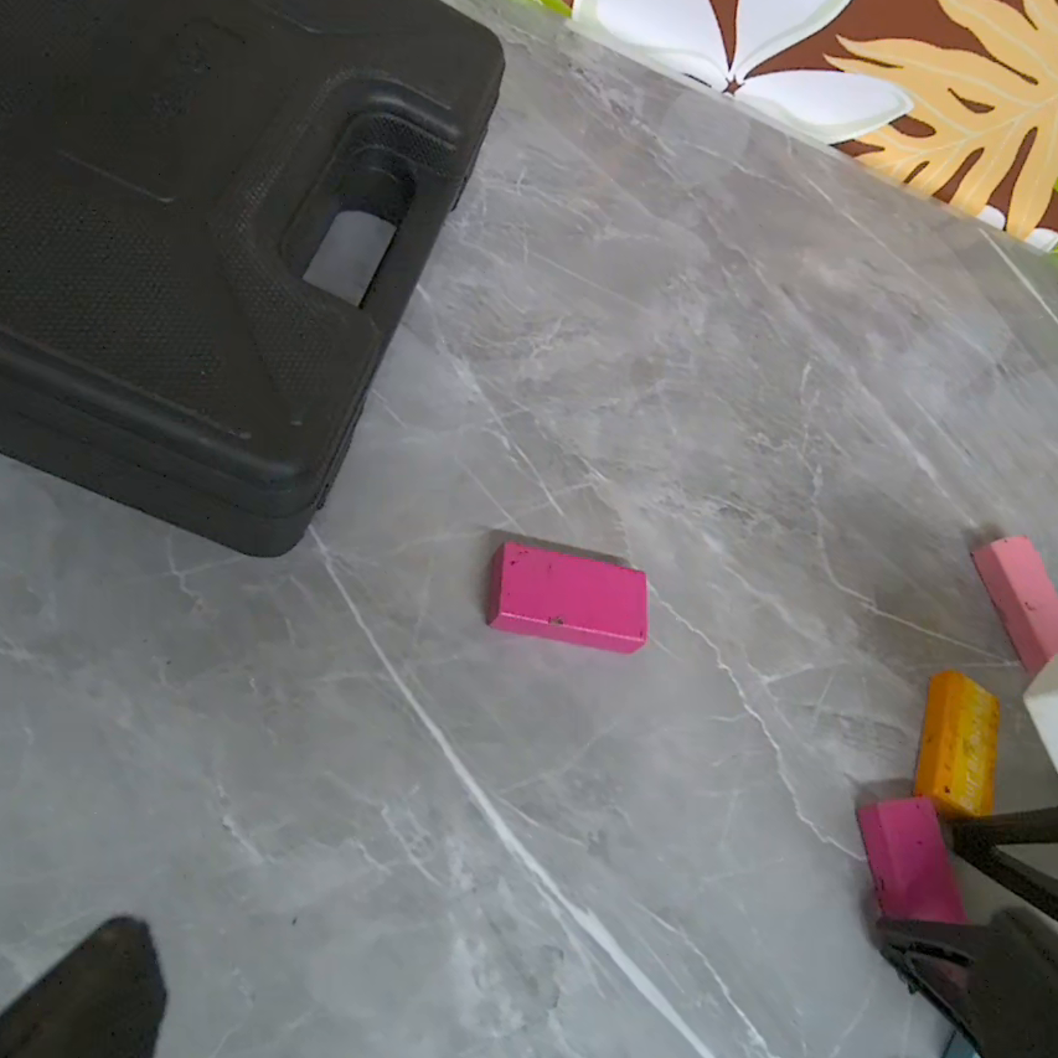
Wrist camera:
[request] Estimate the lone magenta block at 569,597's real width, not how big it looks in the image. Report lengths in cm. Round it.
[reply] Approximately 3 centimeters
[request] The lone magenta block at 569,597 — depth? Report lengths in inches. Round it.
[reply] Approximately 12 inches
